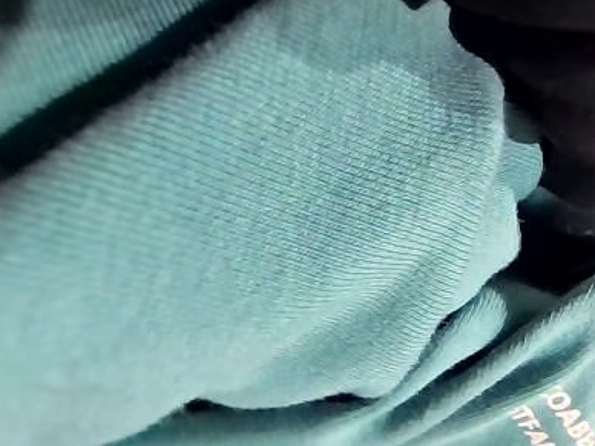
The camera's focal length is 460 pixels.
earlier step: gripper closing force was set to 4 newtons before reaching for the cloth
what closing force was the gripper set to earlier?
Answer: the gripper closing force was set to 4 newtons.
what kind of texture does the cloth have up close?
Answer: fine ribbed knit lines
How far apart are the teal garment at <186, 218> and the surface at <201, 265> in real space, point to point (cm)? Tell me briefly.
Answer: Just about 0.7 cm.
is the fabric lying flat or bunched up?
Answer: bunched up and folded
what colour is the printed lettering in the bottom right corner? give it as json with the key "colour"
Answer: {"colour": "white"}
